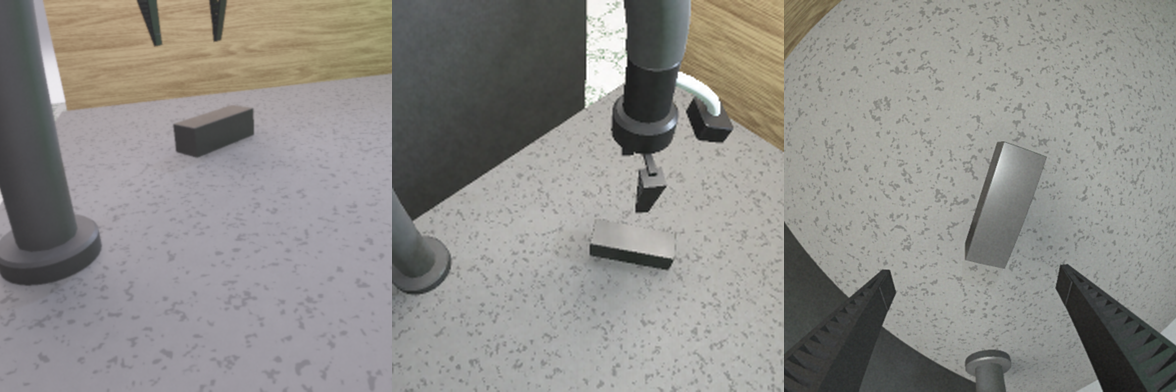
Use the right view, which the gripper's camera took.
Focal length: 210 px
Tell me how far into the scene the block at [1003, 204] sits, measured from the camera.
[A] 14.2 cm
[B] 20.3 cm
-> [B]
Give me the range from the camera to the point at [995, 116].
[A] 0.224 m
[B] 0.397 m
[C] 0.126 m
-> [A]
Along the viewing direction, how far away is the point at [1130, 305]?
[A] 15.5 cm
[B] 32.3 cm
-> [B]
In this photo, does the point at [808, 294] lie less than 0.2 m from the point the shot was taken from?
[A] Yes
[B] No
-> [B]
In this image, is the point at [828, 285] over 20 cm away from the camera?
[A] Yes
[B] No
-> [A]
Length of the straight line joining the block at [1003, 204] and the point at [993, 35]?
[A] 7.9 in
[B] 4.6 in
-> [A]
